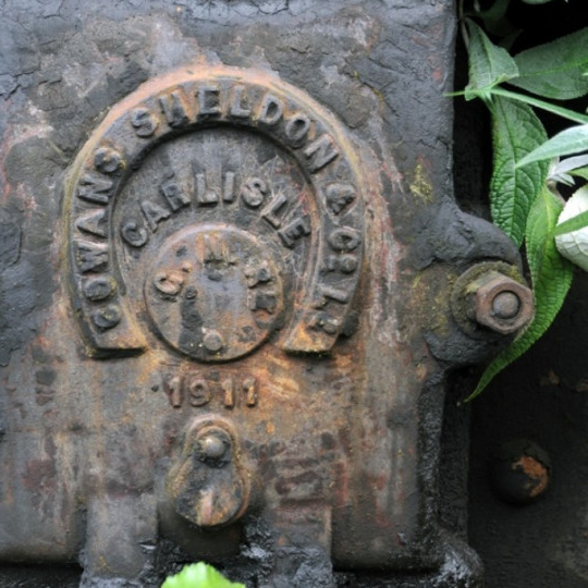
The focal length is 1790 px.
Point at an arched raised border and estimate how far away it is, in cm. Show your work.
Position in the image: (192, 114)
Edges: (65, 201), (362, 188)
Apparent size = √((362 - 65)² + (201 - 188)²) = 297 px
Physical size ≈ 15.9 cm
Depth = focal length · physical size / apparent size = 1790 · 15.9 / 297 = 95.8 cm
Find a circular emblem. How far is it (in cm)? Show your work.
Position in the image: (216, 218)
Edges: (68, 255), (359, 181)
Apparent size = √((359 - 68)² + (255 - 181)²) = 300 px
Physical size ≈ 16.2 cm
Depth = focal length · physical size / apparent size = 1790 · 16.2 / 300 = 96.7 cm
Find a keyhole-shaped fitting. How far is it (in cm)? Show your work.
Position in the image: (210, 475)
Edges: (208, 527), (211, 415)
Apparent size = √((211 - 208)² + (527 - 415)²) = 112 px
Physical size ≈ 5.9 cm
Depth = focal length · physical size / apparent size = 1790 · 5.9 / 112 = 94.3 cm
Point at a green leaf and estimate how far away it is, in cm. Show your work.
Position in the image: (542, 280)
Edges: (477, 395), (560, 199)
Apparent size = √((560 - 477)² + (395 - 199)²) = 213 px
Physical size ≈ 12.0 cm
Depth = focal length · physical size / apparent size = 1790 · 12.0 / 213 = 100.8 cm
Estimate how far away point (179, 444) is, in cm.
96.4
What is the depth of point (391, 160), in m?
0.976
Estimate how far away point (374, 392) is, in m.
0.971
